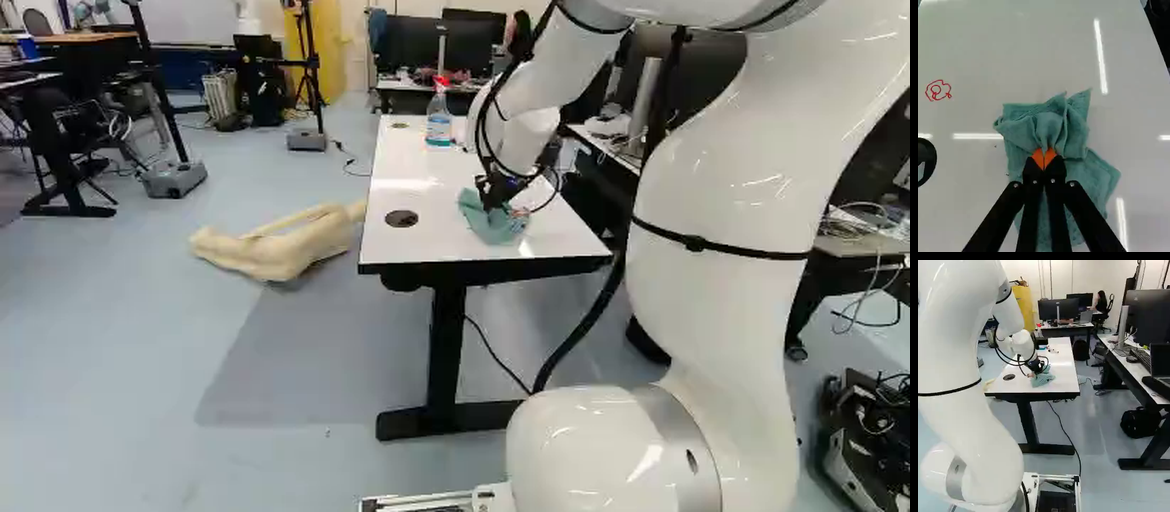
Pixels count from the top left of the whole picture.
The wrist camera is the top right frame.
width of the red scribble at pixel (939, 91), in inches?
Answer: about 2.2 in
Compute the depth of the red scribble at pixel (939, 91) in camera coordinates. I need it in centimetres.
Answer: about 25.1 cm
